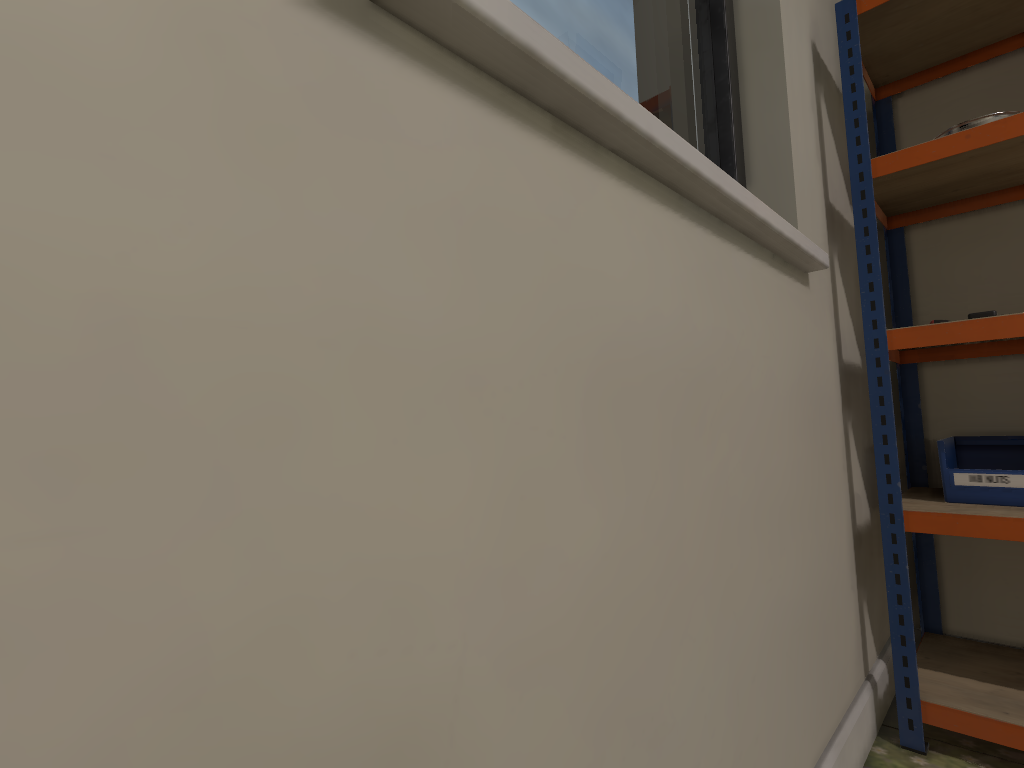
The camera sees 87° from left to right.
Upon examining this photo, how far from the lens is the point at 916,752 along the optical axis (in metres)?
1.001

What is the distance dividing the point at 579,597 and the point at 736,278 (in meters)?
0.515

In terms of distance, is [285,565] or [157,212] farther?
[285,565]

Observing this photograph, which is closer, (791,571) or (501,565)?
(501,565)

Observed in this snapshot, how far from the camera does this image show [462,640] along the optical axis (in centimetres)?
34.6

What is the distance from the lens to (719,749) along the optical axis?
59.6 centimetres

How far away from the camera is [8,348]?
0.660 ft

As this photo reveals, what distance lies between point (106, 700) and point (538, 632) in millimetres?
265

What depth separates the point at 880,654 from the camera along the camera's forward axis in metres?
1.194

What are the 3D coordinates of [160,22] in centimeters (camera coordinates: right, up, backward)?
(-16.2, 16.6, -24.7)

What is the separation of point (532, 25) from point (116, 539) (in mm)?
403

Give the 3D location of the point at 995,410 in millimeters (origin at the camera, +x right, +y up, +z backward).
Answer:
(1121, -61, -1246)

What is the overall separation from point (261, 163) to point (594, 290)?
29.6 centimetres

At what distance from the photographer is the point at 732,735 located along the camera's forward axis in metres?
0.622

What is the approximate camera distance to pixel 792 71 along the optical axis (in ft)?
3.465

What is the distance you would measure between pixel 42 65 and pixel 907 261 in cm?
167.3

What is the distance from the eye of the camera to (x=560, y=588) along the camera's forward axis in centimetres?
42.1

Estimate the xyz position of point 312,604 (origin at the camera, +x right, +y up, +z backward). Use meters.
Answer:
(-0.103, -0.114, -0.277)

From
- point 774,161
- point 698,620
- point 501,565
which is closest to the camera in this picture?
point 501,565

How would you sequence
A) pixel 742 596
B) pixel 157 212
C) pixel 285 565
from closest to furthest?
pixel 157 212 → pixel 285 565 → pixel 742 596

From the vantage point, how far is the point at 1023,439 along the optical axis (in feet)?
3.833

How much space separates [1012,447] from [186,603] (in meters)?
1.565

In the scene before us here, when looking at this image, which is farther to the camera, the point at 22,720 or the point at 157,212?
the point at 157,212
